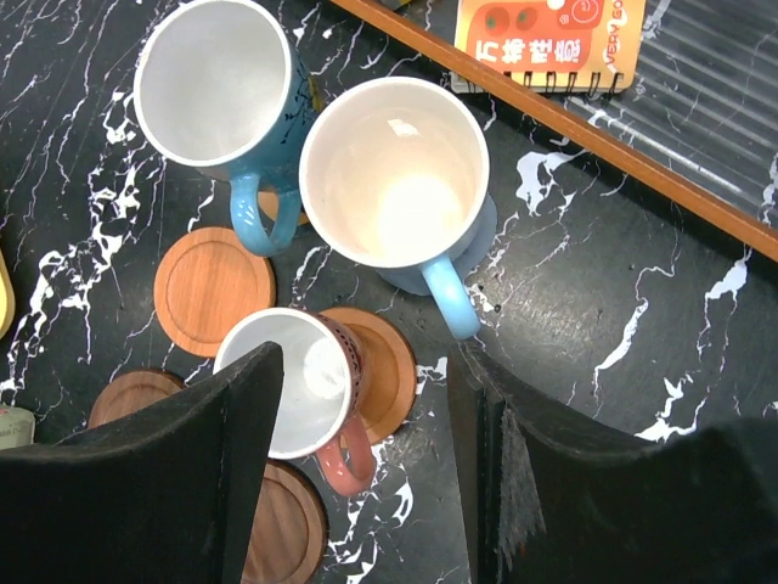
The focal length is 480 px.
[request] Looking down the gripper's axis, how far ahead of the tips is the light blue cup seen at [393, 191]? Answer in a sentence.
[reply] Ignoring sideways offset, the light blue cup seen at [393, 191] is ahead of the fingertips along the gripper's axis by 88 mm.
[request] Sideways adjustment for the orange booklet seen at [554, 45]? Answer in a sentence.
[reply] The arm's lateral step to align the jaws with the orange booklet seen at [554, 45] is 109 mm to the right.
[request] What's the horizontal offset of the light blue cup seen at [393, 191] from the tool tip in this view? Answer in a sentence.
[reply] The left/right displacement of the light blue cup seen at [393, 191] relative to the tool tip is 11 mm to the right.
[request] In the approach direction, what's the distance between the fingertips and the orange booklet seen at [554, 45]? Answer in a sentence.
[reply] Only counting the approach direction, the orange booklet seen at [554, 45] is forward of the fingertip plane by 208 mm.
[request] Would the hand remain short of the light-brown coaster seen at [387, 402] following a 40 mm forward move along its axis? Reply YES or NO.
[reply] YES
[request] distance left right from fingers to the light-brown coaster seen at [387, 402]? Answer in a sentence.
[reply] The sideways correction needed to align the end effector with the light-brown coaster seen at [387, 402] is 7 mm to the right.
